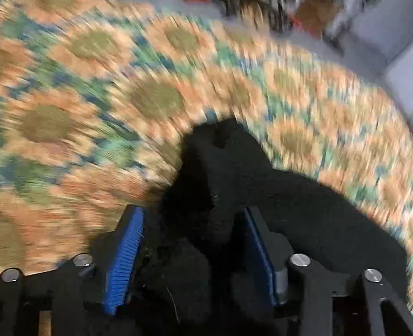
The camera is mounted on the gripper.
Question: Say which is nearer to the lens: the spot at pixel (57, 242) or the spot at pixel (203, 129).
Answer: spot at pixel (57, 242)

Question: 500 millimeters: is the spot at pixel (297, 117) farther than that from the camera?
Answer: no

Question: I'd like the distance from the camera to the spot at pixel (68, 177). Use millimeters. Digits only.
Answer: 140

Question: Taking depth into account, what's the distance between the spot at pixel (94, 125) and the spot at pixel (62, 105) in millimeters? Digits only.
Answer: 29

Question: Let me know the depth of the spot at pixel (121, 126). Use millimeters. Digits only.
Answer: 170

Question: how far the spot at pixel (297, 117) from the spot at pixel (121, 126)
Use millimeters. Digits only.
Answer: 187

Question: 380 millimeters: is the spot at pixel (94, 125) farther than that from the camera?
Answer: no

